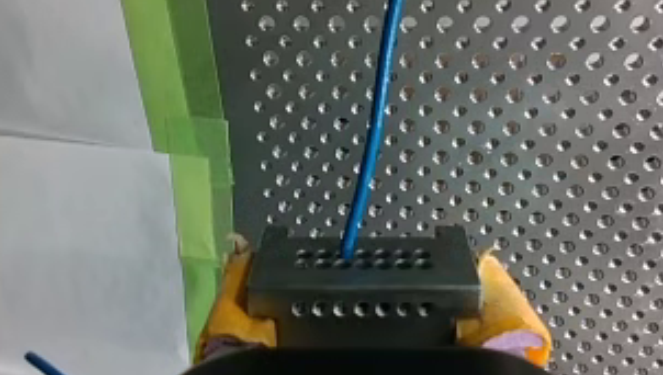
Estimate depth: the surface at (545, 319). Answer in m. Leave out the unit.
0.442
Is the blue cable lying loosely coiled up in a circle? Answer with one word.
No
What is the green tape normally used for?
It is normally used for masking or for holding things in place on a surface.
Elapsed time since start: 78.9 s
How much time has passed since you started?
78.9 seconds
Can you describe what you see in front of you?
I see a black block with rows of holes held between orange-yellow pads, with a blue cable running up from it. Beneath is a grey metal surface full of round holes. On the left there are white sheets edged with green tape.
From the camera's point of view, which is nearer: the surface at (543, 255) or the surface at (409, 1)?
surface at (409, 1)
Tell me the distance from the viewpoint to the perforated metal table at (655, 128). Answer in m. Leave out the unit.
0.372
distance the perforated metal table at (655, 128) and the surface at (409, 1)
Answer in m. Leave out the unit.
0.158
